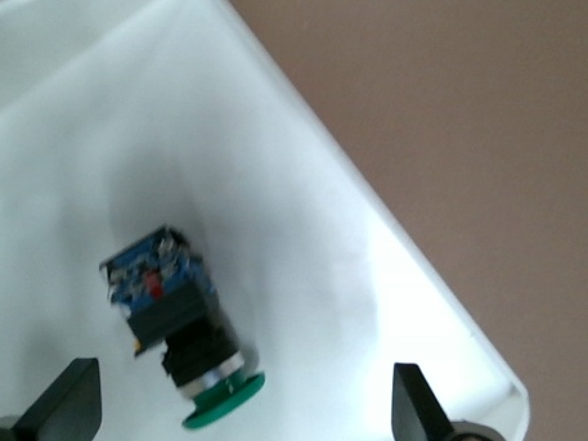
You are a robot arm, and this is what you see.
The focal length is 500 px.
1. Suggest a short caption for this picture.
Small electrical part in a white bin
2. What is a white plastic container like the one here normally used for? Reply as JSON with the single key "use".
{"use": "holding or storing items"}
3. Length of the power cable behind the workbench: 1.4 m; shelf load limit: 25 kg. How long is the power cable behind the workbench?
The power cable behind the workbench is 1.4 m long.
4. How far is the button near column 179, row 325 from me, looking through this camera? In cm, please. No need to be exact. Tell me briefly.
About 20 centimeters.
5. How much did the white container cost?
Can't tell from the photo
